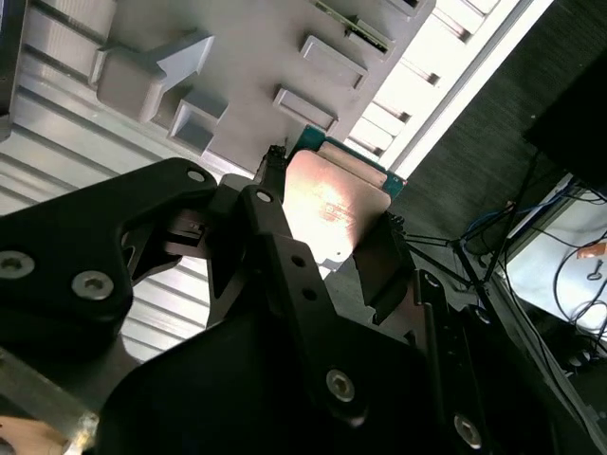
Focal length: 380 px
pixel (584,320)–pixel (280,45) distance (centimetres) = 170
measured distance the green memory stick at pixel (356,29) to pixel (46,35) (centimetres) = 26
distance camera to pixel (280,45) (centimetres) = 31
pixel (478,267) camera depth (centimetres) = 138
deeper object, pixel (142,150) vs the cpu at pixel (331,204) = pixel (142,150)
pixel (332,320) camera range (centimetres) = 7
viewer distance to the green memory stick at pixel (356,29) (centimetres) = 28
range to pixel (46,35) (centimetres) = 31
